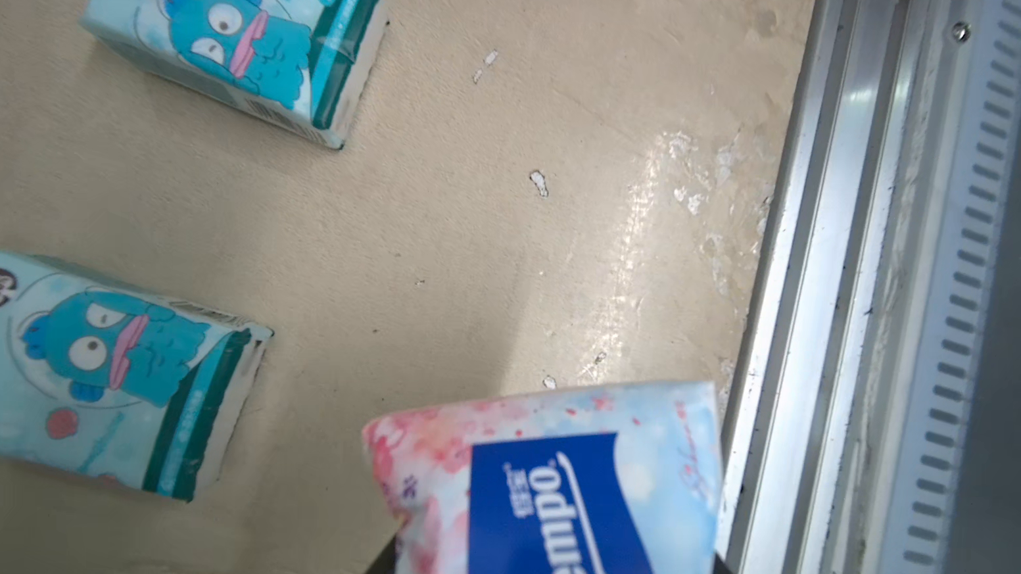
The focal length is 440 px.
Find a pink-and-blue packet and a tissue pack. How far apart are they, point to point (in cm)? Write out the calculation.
Pink-and-blue packet: at (551, 496), depth ≈ 7.5 cm
Tissue pack: at (95, 379), depth ≈ 12.3 cm
Gap in the image plane ≈ 12.7 cm
Depth gap = 12.3 - 7.5 = 4.8 cm
Distance = sqrt(gap in the image plane^2 + depth gap^2) = sqrt(12.7^2 + 4.8^2) = 13.6 cm
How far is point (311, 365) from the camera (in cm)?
16.1
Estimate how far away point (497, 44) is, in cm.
18.1
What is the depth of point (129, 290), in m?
0.13
